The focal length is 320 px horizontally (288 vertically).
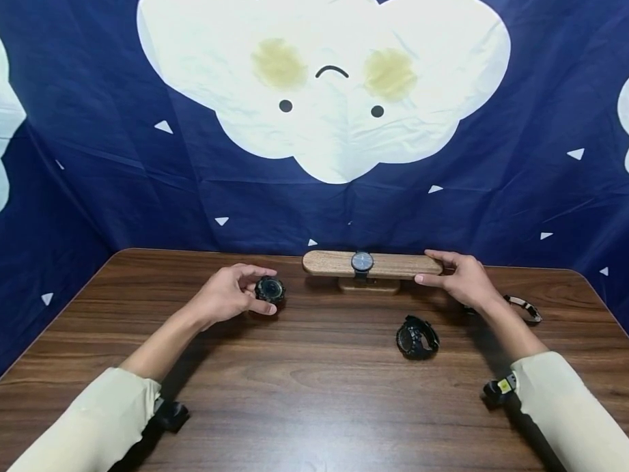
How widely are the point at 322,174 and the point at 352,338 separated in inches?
12.33

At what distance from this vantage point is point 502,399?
1.341 ft

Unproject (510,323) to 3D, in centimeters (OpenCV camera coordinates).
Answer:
(27.3, 13.6, 41.3)

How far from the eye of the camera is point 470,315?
0.578 meters

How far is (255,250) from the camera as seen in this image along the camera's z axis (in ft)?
2.356

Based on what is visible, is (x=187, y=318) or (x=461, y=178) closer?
(x=187, y=318)

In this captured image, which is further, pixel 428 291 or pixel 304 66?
pixel 428 291

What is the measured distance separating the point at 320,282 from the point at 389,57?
0.442 meters

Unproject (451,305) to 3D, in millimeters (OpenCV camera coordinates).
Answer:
(266, 150, 594)

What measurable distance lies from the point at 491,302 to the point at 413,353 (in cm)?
15.0

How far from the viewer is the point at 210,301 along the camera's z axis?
48.4 centimetres

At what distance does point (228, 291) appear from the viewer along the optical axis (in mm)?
505

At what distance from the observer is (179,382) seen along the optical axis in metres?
0.506

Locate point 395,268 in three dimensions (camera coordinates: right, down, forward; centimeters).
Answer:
(14.7, 6.5, 56.8)

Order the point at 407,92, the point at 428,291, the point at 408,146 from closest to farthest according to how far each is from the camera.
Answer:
the point at 407,92 → the point at 408,146 → the point at 428,291

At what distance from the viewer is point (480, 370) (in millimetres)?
486

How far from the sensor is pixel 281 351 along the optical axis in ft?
1.751

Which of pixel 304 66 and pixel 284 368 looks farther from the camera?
pixel 284 368

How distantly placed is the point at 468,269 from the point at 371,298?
19.9 centimetres

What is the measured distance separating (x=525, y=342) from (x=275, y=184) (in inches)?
18.45

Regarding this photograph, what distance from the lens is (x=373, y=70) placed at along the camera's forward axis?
418 mm

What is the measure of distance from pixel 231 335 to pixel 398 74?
509 millimetres

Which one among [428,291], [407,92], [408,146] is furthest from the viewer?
[428,291]
